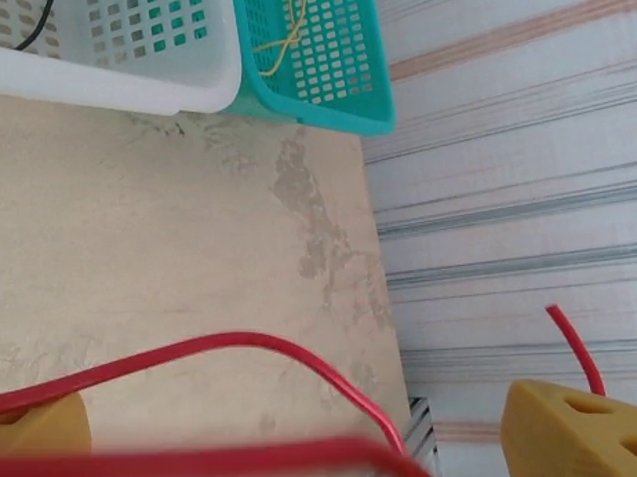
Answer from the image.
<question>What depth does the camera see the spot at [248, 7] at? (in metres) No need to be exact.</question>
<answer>~0.52 m</answer>
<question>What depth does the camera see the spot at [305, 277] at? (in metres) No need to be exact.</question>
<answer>~0.55 m</answer>
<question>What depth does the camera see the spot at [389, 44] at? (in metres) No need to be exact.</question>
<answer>~0.77 m</answer>
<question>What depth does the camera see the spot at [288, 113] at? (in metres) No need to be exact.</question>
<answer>~0.36 m</answer>
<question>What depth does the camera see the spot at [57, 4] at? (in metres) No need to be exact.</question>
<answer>~0.32 m</answer>
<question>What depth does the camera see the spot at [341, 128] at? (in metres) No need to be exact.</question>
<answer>~0.43 m</answer>
